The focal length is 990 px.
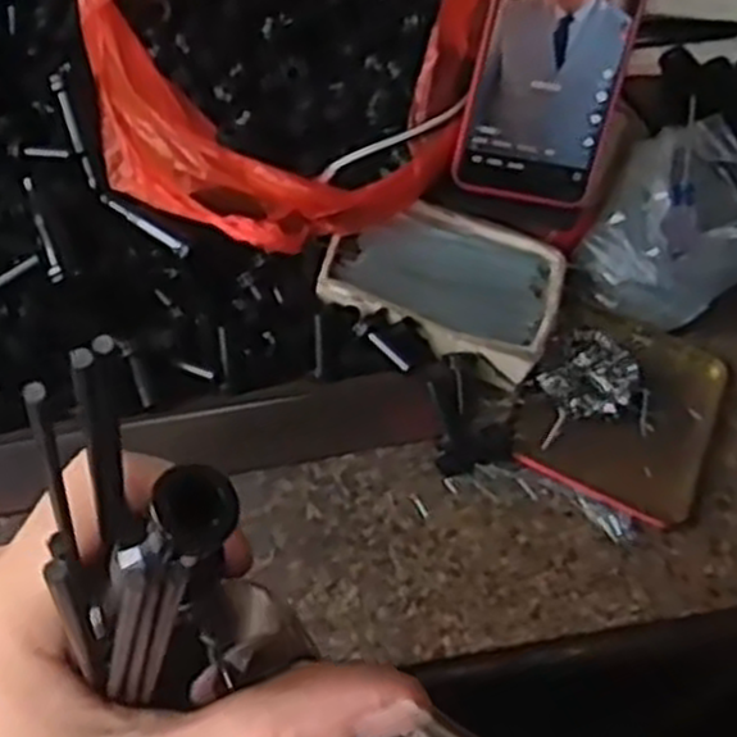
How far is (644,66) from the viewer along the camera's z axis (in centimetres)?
74.2

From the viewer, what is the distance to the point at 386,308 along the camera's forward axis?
1.811 ft

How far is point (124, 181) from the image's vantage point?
1.801 ft

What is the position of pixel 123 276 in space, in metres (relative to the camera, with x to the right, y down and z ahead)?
(-0.136, -0.051, 0.533)

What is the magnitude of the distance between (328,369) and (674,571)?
0.664ft

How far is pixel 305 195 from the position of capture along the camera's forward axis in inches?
20.92

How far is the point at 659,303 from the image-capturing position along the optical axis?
60.8cm

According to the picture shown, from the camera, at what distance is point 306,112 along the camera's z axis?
56.0 centimetres

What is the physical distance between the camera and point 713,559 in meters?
0.550

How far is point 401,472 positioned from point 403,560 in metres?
0.050

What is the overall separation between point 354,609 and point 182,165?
24.8 centimetres

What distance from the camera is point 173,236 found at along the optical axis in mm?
537

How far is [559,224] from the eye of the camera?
0.594 m

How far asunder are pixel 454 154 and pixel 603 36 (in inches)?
3.77

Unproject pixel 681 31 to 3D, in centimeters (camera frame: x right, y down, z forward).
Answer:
(23.1, -25.7, 79.6)

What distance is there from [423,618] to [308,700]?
31.6 cm

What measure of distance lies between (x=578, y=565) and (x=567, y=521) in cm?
2.5

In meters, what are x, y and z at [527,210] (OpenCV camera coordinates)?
(0.088, -0.092, 0.595)
